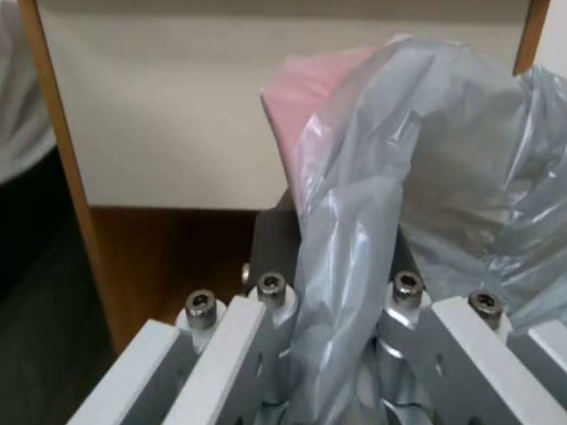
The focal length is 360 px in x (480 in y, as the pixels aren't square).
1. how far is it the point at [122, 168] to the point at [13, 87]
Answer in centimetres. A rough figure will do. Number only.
12
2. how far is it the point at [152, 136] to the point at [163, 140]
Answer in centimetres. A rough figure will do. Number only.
1
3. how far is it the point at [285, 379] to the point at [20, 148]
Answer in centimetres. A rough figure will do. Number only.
35
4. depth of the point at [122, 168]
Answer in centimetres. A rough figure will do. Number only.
30
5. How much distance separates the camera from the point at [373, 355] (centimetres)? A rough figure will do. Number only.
10
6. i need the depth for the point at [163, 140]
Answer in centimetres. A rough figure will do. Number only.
29
